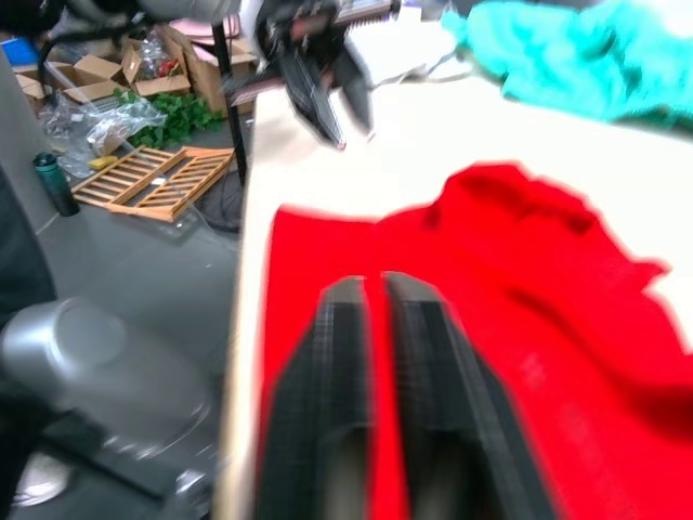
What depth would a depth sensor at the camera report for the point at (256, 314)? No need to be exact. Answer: 0.21 metres
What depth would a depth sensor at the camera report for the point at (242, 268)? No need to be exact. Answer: 0.24 metres
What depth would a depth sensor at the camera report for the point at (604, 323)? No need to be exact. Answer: 0.20 metres
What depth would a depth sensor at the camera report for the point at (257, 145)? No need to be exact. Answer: 0.36 metres
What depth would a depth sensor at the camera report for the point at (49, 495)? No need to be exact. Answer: 0.82 metres
